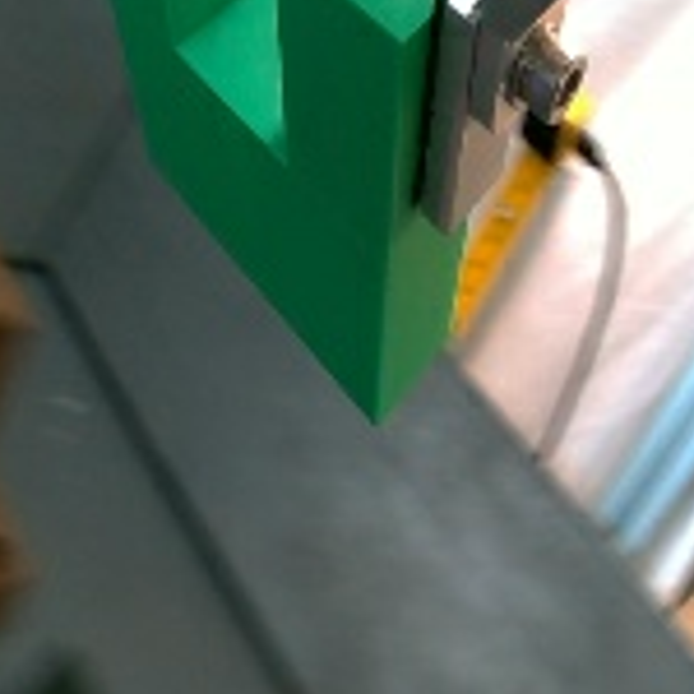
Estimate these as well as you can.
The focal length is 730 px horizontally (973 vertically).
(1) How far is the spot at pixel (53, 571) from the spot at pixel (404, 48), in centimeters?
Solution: About 37 cm.
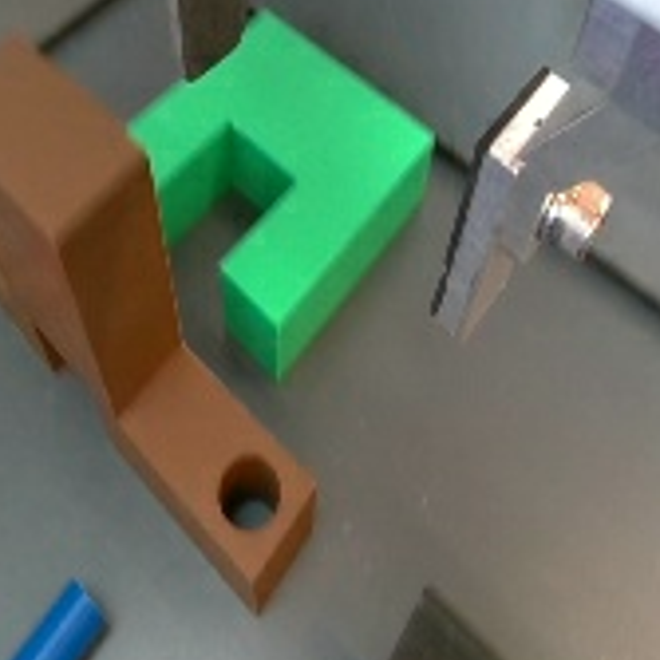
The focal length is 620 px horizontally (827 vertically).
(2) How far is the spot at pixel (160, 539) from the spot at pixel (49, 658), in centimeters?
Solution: About 5 cm.
